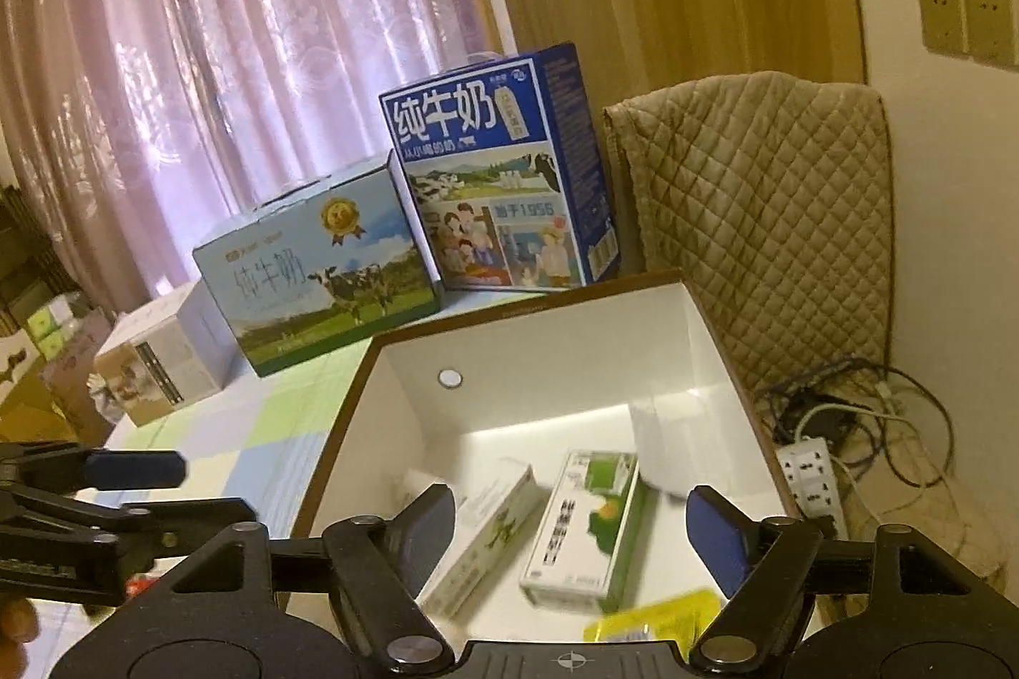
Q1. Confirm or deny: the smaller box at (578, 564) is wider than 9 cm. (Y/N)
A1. N

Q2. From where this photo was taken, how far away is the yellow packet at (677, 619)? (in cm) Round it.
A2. Somewhere near 28 cm.

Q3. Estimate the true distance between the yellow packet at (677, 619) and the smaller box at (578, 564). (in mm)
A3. Just about 68 mm.

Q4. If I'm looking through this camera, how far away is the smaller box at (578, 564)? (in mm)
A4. I'd say 305 mm.

